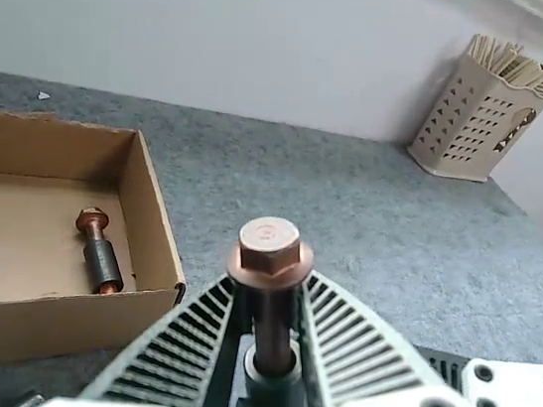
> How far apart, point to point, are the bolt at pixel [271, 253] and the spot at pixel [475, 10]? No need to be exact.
Roughly 59 centimeters.
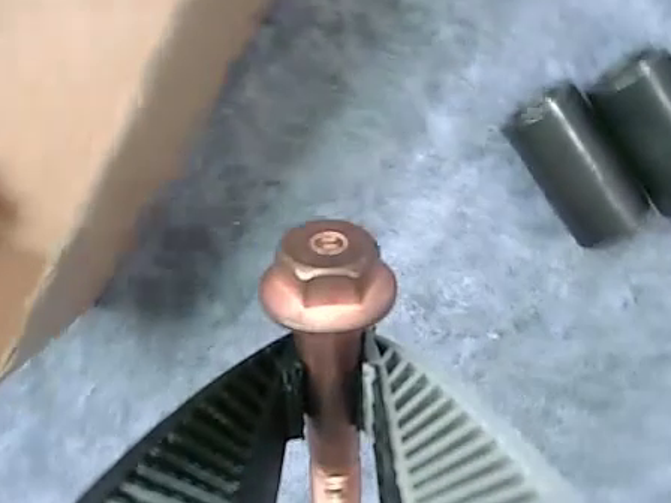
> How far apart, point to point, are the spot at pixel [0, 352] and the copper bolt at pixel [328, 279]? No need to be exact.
Roughly 9 centimeters.
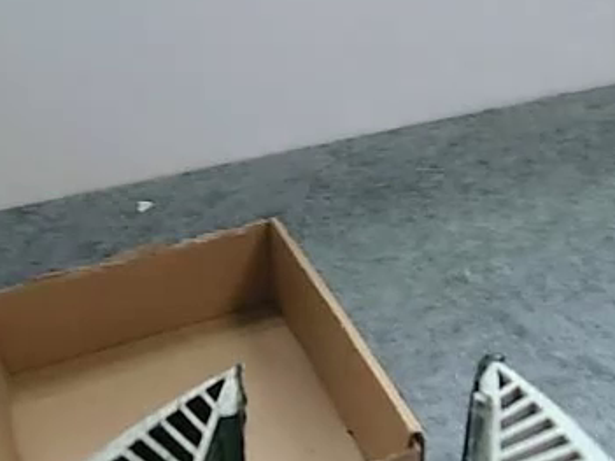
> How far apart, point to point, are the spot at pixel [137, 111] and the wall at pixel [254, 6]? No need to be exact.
Roughly 10 centimeters.
